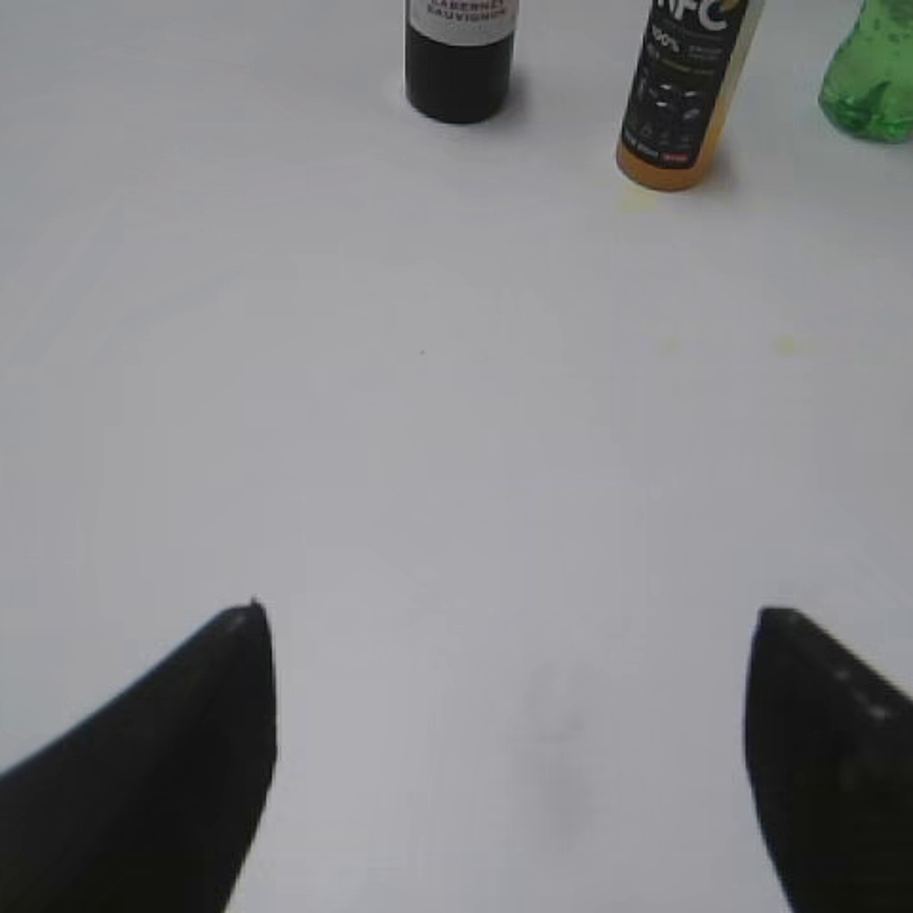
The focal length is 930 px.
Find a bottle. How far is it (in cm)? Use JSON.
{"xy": [699, 38], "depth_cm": 44.9}
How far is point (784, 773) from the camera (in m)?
0.105
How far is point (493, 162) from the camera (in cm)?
51.8
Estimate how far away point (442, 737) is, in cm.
32.7
